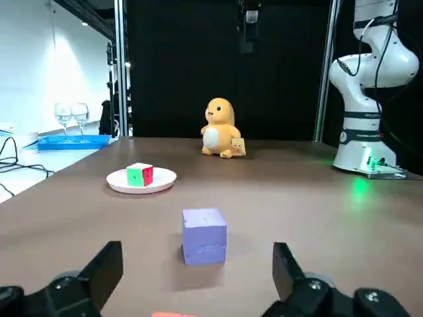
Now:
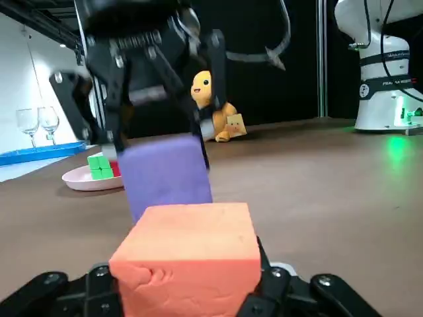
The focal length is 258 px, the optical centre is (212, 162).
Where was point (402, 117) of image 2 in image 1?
[367, 163]
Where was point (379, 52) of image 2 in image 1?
[358, 110]
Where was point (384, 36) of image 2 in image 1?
[365, 98]
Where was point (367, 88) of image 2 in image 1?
[345, 136]
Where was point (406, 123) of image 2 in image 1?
[369, 169]
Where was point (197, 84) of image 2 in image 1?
[211, 108]
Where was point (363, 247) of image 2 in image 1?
hidden
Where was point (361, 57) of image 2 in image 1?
[345, 110]
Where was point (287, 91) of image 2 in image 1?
[289, 115]
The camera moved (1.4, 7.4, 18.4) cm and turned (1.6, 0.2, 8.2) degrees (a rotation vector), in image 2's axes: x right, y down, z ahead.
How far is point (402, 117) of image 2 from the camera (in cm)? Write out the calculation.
In image 1: (367, 163)
Lens distortion: small
Corrected for the turn = (367, 163) rotated by (-1.6, -0.2, -8.2) degrees = (365, 148)
Shift in x = 365 - 402 = -37 px
Pixels from centre = 365 - 212 = 153 px
Depth = (focal length × move right - pixels from centre × move ahead) / shift = (258 × 1.4 - 153 × 18.4) / (-37) = (361.2 - 2815.2) / (-37) = -2454 / (-37) = 66.3 cm
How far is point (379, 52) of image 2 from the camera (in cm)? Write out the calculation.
In image 1: (358, 110)
Lens distortion: small
Corrected for the turn = (358, 110) rotated by (-1.6, -0.2, -8.2) degrees = (348, 98)
Shift in y = 98 - 52 = 46 px
Pixels from centre = 98 - 162 = -64 px
Depth = (focal length × move down - pixels from centre × move ahead) / shift = (258 × 7.4 - (-64) × 18.4) / 46 = (1909.2 - (-1177.6)) / 46 = 3086.8 / 46 = 67.1 cm
